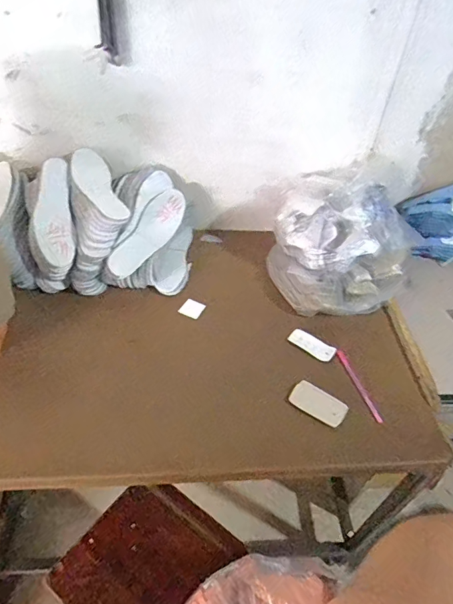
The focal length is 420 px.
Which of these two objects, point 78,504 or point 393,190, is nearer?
point 393,190

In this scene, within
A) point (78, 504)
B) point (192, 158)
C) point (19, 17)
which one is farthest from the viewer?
point (78, 504)

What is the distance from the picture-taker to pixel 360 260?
0.996 m

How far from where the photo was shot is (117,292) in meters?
1.029

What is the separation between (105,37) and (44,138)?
30.7 cm

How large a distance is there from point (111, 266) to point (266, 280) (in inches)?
15.38

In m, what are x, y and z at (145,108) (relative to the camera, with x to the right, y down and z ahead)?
(-0.195, -0.465, 1.000)

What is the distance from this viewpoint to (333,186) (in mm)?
1031

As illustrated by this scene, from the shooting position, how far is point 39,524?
4.047 feet

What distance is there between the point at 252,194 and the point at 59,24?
0.577 meters

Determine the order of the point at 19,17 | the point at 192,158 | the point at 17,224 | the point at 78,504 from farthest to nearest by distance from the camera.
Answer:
the point at 78,504, the point at 192,158, the point at 17,224, the point at 19,17

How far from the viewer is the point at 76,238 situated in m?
0.938

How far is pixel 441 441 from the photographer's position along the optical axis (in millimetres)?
855

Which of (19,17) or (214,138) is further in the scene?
(214,138)

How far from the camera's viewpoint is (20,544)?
45.37 inches

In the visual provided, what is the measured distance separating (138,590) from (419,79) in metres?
1.308

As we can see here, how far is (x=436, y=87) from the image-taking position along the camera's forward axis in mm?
1023

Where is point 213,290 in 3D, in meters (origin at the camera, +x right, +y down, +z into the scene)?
(-0.033, -0.028, 1.044)

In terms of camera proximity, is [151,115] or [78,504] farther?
[78,504]

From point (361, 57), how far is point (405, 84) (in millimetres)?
135

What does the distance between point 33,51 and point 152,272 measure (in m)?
0.533

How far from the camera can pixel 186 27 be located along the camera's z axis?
0.889 metres

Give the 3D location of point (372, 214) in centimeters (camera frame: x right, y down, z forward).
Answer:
(34.9, -20.8, 99.4)
